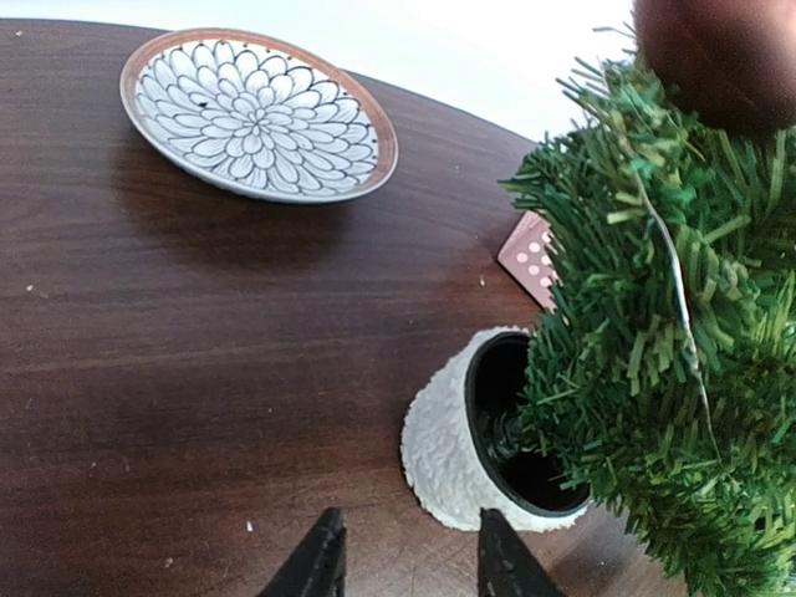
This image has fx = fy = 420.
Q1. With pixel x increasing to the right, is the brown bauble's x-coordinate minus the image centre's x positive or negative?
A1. positive

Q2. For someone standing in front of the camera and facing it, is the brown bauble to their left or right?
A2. left

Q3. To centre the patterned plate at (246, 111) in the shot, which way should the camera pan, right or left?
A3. left

